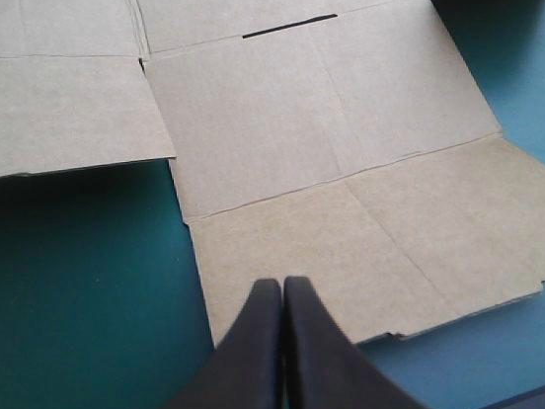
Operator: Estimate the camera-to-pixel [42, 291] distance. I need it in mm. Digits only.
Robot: 229
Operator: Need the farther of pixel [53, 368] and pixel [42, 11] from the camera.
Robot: pixel [42, 11]
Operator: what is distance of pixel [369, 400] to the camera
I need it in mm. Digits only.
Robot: 69
